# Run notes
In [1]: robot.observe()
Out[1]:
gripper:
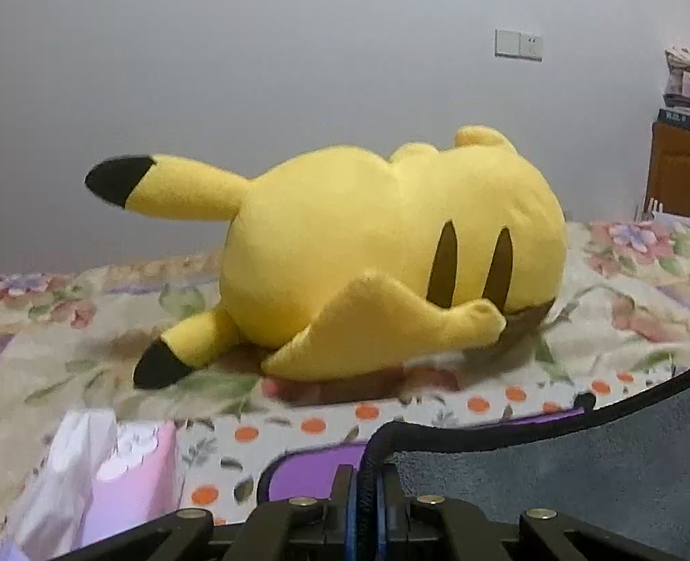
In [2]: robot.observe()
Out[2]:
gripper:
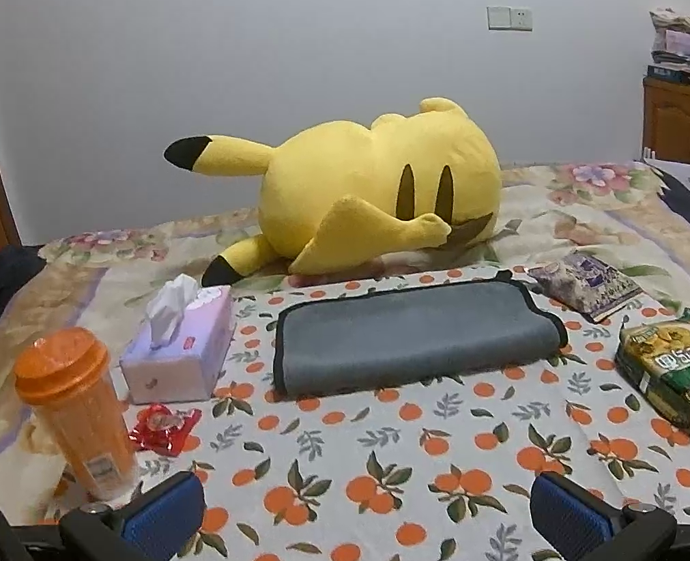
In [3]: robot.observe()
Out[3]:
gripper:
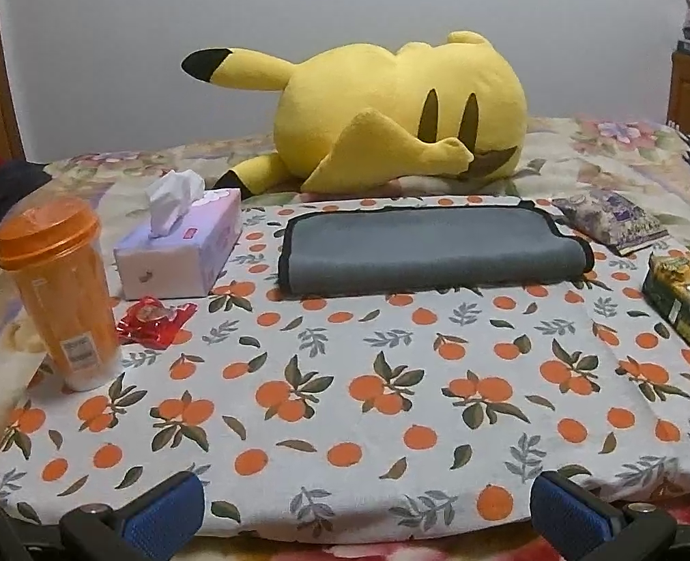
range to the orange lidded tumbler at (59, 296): 32 centimeters
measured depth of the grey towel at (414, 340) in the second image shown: 52 centimeters
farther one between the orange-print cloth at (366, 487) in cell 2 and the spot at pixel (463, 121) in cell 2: the spot at pixel (463, 121) in cell 2
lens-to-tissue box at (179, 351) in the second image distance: 48 centimeters
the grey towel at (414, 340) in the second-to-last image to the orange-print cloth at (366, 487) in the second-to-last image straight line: 19 centimeters
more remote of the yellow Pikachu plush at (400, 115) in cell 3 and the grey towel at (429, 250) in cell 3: the yellow Pikachu plush
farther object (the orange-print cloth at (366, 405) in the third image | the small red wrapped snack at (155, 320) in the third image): the small red wrapped snack
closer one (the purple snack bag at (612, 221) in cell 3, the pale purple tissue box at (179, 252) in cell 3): the pale purple tissue box
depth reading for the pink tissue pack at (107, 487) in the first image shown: 27 centimeters
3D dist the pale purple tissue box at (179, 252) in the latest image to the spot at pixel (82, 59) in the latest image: 162 centimeters
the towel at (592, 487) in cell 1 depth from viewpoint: 17 centimeters
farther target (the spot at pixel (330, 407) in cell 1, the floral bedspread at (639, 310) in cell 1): the floral bedspread at (639, 310) in cell 1
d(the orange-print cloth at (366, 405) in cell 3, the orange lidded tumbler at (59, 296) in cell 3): 23 centimeters
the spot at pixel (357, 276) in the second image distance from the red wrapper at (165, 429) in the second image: 40 centimeters
